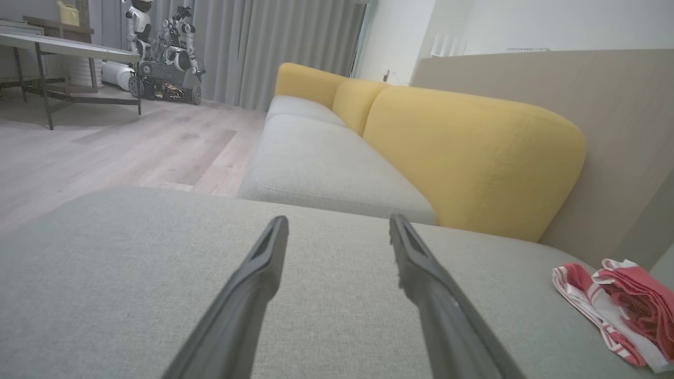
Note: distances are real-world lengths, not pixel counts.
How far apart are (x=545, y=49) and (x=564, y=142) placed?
83.4 cm

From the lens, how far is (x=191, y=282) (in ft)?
0.860

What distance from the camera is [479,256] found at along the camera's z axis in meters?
0.455

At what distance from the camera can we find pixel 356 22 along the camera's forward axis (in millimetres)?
3285

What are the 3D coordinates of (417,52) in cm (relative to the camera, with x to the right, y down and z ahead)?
(55.8, -103.3, 176.0)

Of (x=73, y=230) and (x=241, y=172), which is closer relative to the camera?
(x=73, y=230)

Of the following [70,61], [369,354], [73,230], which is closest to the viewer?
[369,354]

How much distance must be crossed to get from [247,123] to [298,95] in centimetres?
62.2

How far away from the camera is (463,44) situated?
5.646ft

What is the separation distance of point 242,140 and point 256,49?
6.098 feet

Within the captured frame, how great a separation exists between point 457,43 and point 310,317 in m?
2.077

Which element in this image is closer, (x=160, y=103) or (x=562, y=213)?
(x=562, y=213)

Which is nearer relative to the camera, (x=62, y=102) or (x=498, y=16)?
(x=498, y=16)

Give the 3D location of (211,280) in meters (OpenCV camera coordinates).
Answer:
(-0.133, 0.084, 0.271)

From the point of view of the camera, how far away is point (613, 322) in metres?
0.345

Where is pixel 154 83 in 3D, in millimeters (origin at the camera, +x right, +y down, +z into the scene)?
(-1896, -1218, 2594)

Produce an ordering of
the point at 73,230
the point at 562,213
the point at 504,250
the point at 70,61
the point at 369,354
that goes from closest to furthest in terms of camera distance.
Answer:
1. the point at 369,354
2. the point at 73,230
3. the point at 504,250
4. the point at 562,213
5. the point at 70,61

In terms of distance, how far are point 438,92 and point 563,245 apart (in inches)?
27.56

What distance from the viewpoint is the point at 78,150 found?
4.059 feet

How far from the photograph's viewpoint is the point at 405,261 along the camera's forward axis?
82 mm

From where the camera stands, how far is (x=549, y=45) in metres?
1.122

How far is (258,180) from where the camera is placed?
643mm

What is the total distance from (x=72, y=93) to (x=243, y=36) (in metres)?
1.885
